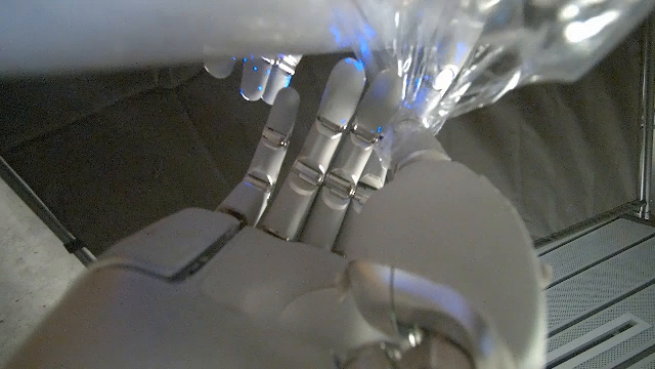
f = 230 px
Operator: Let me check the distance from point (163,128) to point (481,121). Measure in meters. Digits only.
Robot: 0.785
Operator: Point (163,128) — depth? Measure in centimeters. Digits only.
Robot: 50.3
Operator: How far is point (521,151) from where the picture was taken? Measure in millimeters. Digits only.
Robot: 650
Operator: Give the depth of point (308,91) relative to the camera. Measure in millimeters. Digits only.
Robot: 518
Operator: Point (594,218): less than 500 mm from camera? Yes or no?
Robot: no
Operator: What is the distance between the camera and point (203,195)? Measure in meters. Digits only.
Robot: 0.559
